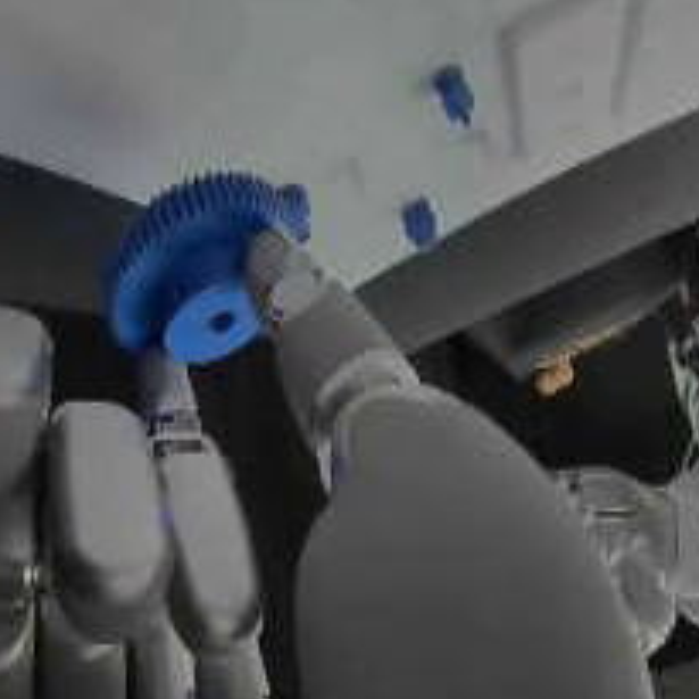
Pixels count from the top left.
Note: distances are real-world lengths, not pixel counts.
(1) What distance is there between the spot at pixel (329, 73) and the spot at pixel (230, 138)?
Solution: 4.5 centimetres
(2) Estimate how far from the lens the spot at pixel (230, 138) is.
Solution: 18.0 centimetres
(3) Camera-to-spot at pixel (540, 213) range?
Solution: 39.3 centimetres
